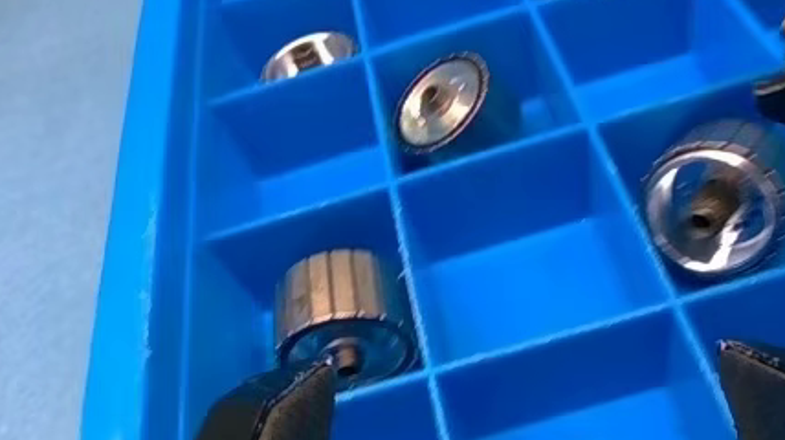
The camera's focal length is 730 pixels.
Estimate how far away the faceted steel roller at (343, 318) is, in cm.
16.9
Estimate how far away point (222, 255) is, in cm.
18.6
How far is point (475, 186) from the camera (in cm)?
18.7
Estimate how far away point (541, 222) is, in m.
0.202
